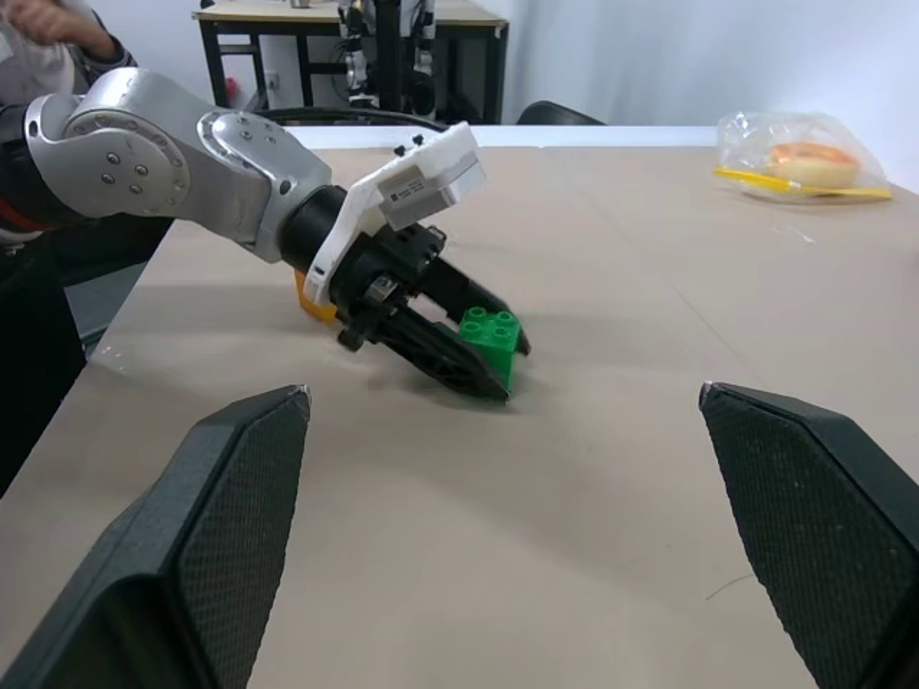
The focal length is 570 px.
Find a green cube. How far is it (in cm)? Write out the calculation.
Location: (493, 333)
Endpoints: (467, 342), (515, 352)
Apparent span = √((515 − 467)² + (352 − 342)²) = 49 px
Physical span ≈ 2.4 cm
Depth = focal length × physical span / apparent span = 570 × 2.4 / 49 = 27.9 cm
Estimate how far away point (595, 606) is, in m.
0.199
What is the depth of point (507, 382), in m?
0.291
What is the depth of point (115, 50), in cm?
92.3
